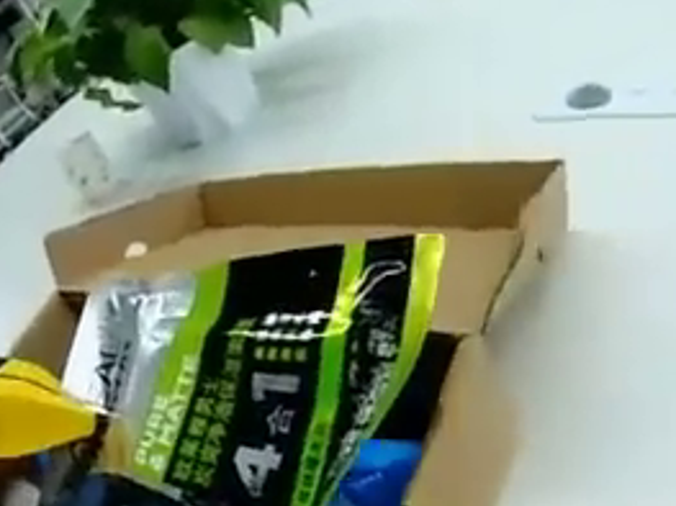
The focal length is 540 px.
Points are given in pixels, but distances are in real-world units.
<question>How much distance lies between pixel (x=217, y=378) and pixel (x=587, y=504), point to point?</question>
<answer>The straight-line distance between pixel (x=217, y=378) and pixel (x=587, y=504) is 162 millimetres.</answer>
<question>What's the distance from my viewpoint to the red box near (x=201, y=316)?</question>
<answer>I can't see the red box here.</answer>
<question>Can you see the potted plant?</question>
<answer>yes</answer>
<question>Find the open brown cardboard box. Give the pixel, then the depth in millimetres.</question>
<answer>(x=489, y=389), 180 millimetres</answer>
